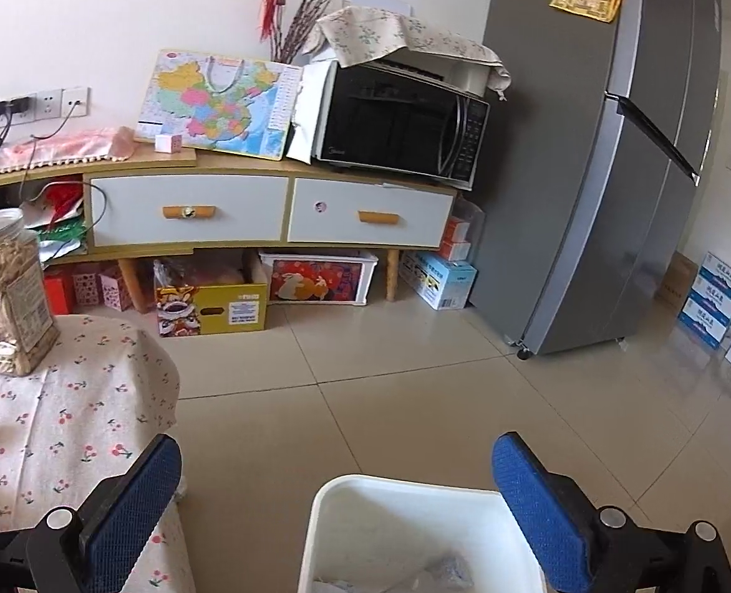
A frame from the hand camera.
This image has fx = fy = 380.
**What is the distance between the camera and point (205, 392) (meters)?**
0.717 meters

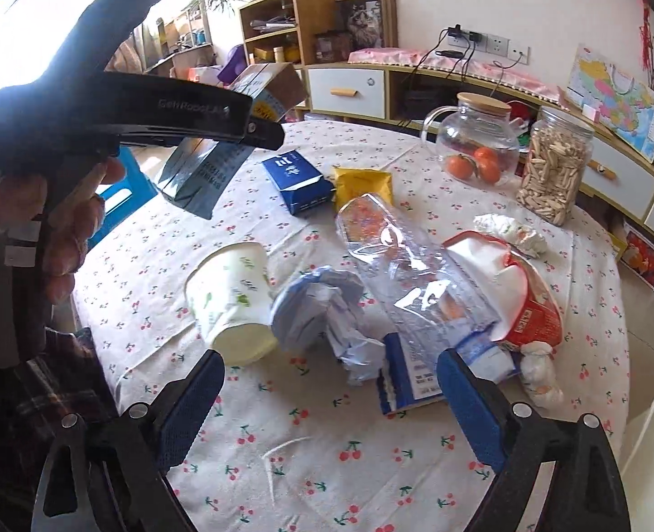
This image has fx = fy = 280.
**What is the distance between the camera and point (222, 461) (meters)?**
0.152 meters

